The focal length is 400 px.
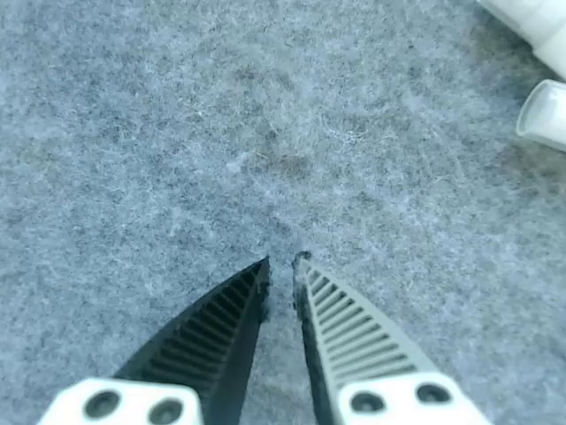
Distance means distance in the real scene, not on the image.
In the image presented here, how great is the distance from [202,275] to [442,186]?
8.5 centimetres

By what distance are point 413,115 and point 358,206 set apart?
0.115 feet

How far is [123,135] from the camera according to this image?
0.466 feet

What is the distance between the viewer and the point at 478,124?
0.426 feet

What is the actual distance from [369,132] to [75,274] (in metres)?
0.11

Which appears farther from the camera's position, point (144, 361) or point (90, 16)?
point (90, 16)

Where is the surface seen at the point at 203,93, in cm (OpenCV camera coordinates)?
(-2.8, -4.1, 14.0)

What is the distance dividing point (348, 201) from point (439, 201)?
0.03m

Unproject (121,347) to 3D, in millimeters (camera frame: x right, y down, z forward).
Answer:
(-56, 47, 139)

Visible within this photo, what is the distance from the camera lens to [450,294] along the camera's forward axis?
12.8cm

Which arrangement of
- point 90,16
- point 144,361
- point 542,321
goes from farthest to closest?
point 90,16 > point 542,321 > point 144,361

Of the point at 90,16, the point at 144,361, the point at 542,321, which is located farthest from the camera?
the point at 90,16

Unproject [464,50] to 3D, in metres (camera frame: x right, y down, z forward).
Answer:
(0.059, -0.053, 0.131)

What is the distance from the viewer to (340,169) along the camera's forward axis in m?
0.13

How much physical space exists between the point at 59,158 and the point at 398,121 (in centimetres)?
12.0

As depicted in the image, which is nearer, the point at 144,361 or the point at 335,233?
the point at 144,361

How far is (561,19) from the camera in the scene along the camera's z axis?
0.368 feet

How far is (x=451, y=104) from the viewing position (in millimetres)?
131

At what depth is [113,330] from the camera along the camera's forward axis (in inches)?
5.48

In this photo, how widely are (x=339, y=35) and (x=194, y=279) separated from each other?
0.10 metres

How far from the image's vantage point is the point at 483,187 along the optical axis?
5.07 inches

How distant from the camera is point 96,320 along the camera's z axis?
140 mm
